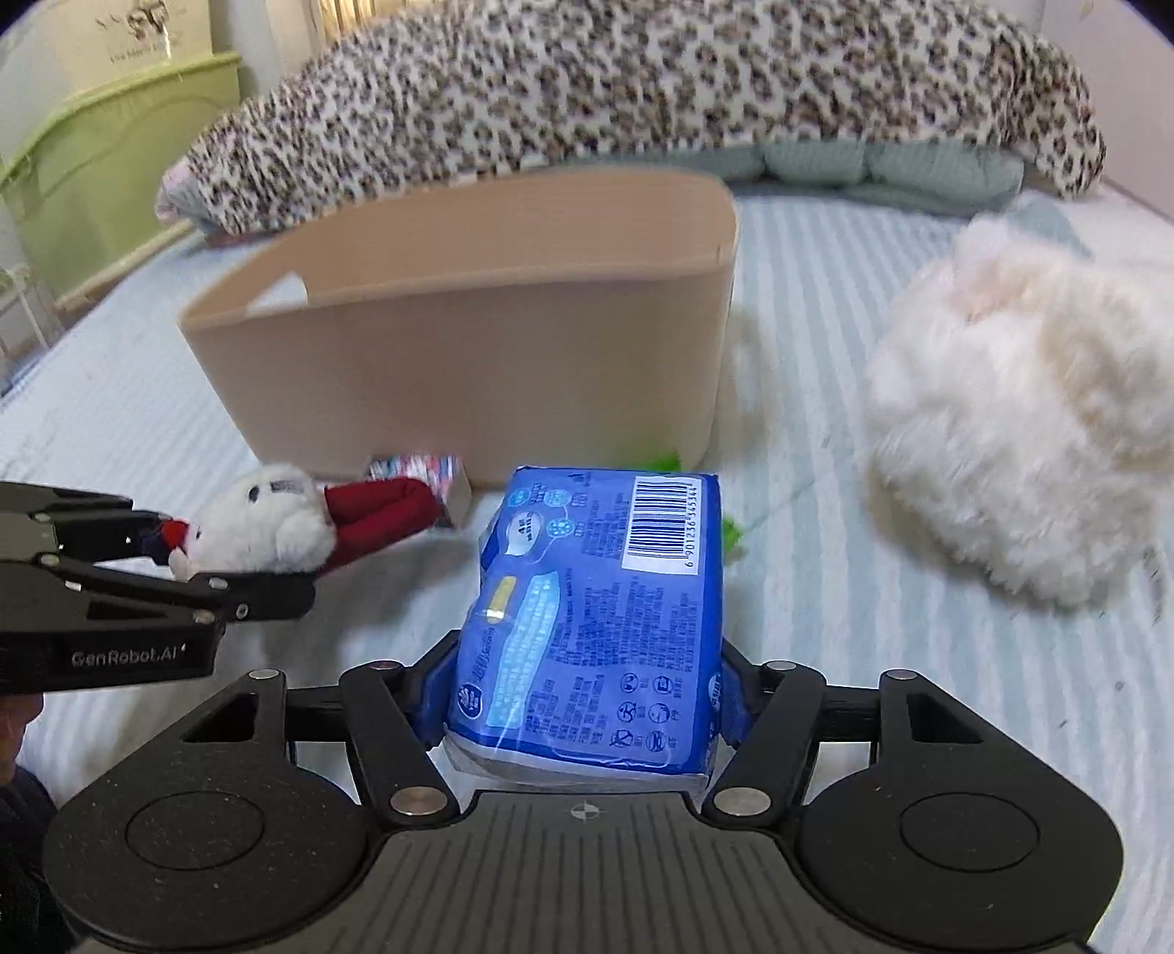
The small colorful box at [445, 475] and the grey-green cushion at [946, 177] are 0.701 m apart.
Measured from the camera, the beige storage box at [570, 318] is 0.187 m away.
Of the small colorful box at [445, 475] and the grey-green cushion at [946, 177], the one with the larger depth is the grey-green cushion.
